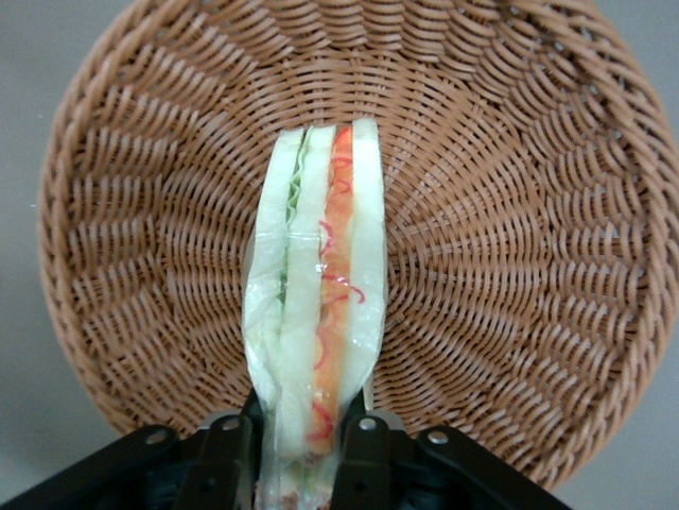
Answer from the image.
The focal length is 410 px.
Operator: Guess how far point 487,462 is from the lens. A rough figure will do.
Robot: roughly 10 centimetres
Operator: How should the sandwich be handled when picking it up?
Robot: Grip it gently by its sides, because the soft bread and filling could be squashed by too much force.
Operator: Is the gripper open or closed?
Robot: The gripper is partly open, with its two black fingers on either side of the lower end of the wrapped item.
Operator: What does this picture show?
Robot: A black two-fingered gripper is at a sandwich in clear wrapping, with pale bread and green and orange fillings, over a round brown woven basket on a grey surface.
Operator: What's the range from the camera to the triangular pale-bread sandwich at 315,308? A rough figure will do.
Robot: roughly 14 centimetres
